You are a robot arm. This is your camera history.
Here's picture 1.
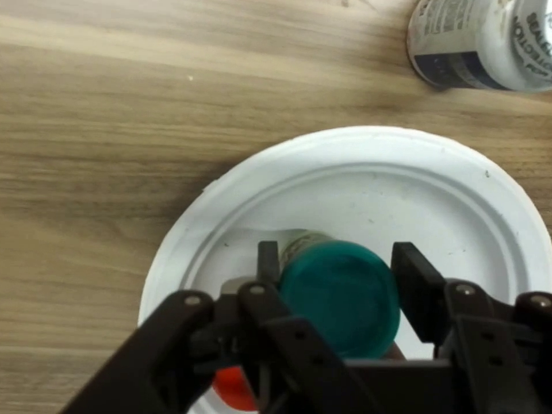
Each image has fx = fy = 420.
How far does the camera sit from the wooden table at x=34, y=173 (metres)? 0.194 m
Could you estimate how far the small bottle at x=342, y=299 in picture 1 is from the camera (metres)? 0.165 m
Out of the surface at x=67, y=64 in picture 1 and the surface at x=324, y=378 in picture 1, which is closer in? The surface at x=324, y=378 in picture 1
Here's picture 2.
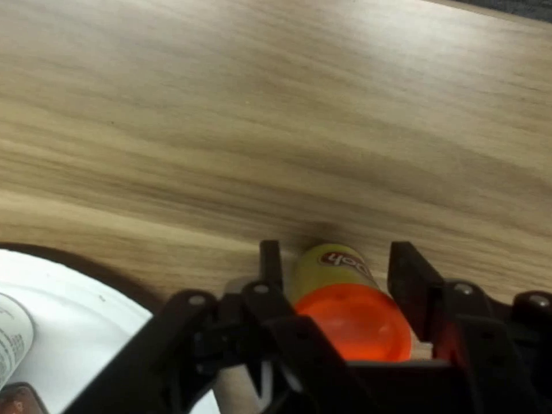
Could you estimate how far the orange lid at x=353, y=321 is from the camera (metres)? 0.149 m
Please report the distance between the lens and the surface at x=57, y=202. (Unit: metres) 0.200 m
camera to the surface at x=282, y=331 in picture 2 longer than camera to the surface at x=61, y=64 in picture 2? No
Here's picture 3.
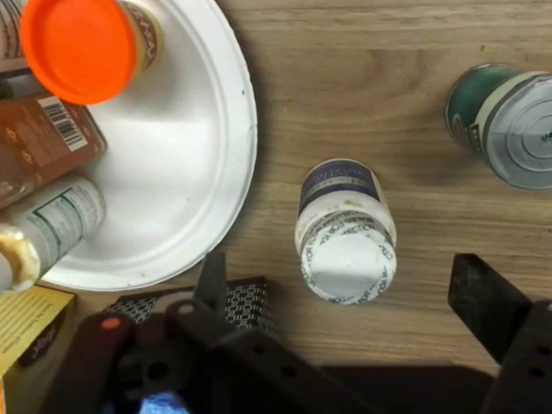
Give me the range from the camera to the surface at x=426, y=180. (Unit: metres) 0.246 m
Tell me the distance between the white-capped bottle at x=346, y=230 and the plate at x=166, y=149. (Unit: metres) 0.135 m
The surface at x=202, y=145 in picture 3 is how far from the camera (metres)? 0.250 m
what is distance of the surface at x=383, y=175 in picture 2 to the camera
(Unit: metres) 0.204 m
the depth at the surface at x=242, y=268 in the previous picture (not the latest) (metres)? 0.216 m
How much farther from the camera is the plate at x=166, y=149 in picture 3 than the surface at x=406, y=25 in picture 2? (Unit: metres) 0.070 m
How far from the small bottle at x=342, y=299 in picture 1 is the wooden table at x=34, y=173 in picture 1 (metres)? 0.151 m
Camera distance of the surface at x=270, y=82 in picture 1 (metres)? 0.197 m
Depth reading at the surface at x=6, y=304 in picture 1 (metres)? 0.211 m
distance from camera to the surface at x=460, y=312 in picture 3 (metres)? 0.155 m
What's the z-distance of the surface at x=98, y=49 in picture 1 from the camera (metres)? 0.182 m
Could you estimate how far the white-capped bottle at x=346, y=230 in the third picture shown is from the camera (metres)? 0.167 m
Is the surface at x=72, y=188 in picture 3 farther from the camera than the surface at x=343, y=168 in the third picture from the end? Yes
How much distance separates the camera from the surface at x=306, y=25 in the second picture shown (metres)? 0.182 m
